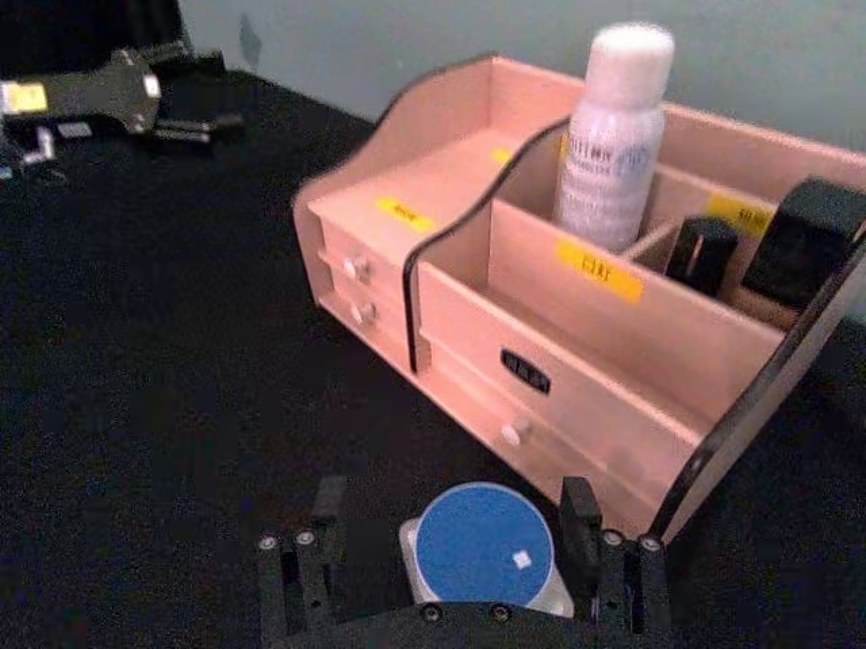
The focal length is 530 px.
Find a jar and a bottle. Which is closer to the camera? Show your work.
Jar: at (483, 544), depth ≈ 19.4 cm
Bottle: at (614, 133), depth ≈ 24.2 cm
Comparison: 19.4 < 24.2
Answer: jar
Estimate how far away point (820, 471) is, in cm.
28.1
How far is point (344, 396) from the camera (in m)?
0.336
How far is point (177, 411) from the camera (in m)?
0.331
